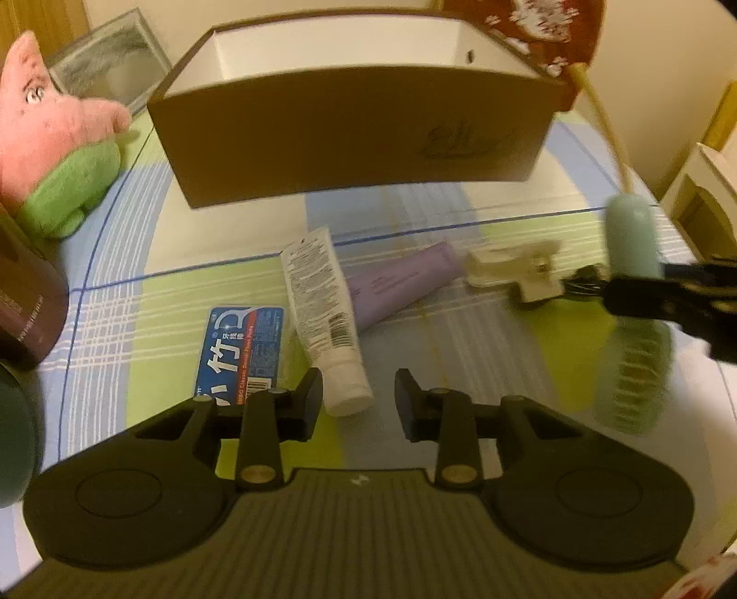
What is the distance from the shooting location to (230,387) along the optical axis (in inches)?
6.79

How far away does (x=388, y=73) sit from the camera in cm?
20.6

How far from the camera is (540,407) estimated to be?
0.083m

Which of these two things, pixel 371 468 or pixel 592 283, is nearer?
pixel 371 468

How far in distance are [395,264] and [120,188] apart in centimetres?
32.5

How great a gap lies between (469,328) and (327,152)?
0.579 feet

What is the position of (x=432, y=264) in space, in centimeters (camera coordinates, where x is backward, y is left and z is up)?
(-23.4, -5.0, 2.0)

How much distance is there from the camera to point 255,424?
0.080 metres

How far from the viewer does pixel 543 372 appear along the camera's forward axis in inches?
8.28

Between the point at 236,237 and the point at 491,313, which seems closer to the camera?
the point at 491,313

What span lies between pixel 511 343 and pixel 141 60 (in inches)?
24.96

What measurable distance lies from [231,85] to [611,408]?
30.5 centimetres

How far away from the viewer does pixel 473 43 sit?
1.129 ft

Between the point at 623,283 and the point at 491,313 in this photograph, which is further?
the point at 491,313

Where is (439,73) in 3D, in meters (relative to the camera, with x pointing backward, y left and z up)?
(-0.209, -0.058, 0.159)

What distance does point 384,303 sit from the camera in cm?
22.5

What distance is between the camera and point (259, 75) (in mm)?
195
